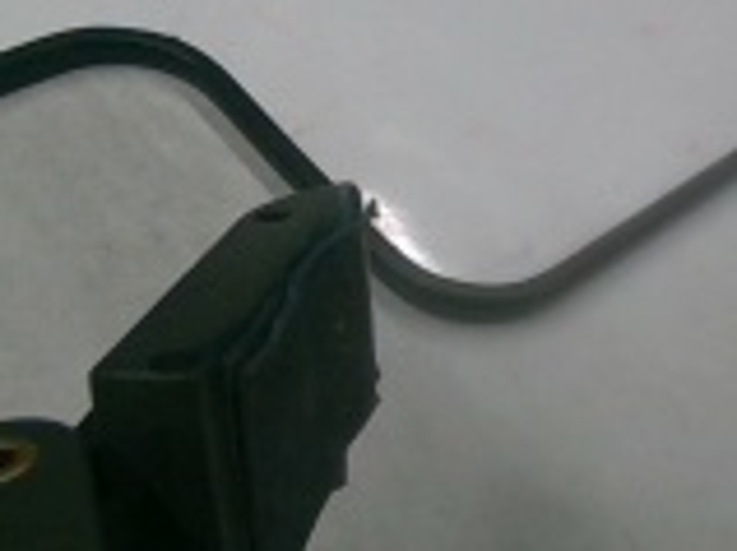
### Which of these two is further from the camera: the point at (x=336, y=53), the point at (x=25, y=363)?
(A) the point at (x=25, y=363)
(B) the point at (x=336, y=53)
B

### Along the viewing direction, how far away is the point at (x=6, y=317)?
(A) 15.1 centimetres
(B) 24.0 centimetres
A

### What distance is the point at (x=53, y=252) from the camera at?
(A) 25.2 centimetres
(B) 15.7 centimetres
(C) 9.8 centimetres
B

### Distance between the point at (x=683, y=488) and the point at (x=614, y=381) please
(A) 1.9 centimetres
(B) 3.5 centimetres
A

